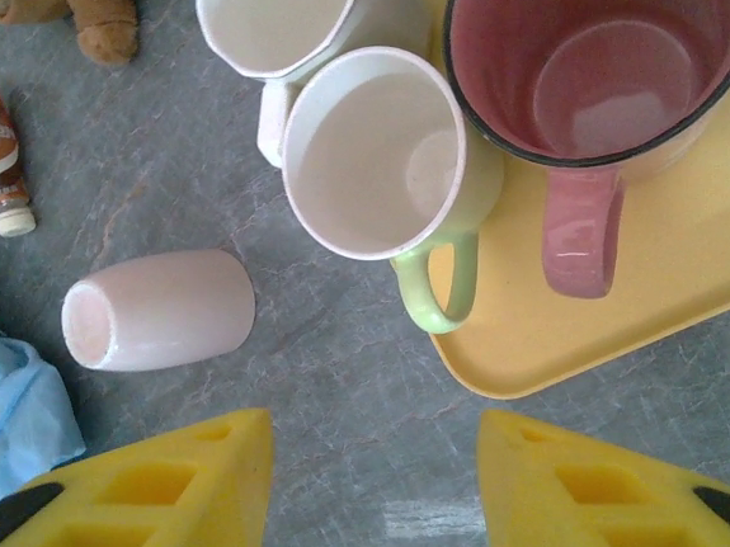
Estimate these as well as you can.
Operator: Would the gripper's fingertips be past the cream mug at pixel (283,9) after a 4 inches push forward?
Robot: nope
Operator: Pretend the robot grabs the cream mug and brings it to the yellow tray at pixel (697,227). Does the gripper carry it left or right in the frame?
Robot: right
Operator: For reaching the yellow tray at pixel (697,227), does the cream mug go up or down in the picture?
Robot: down
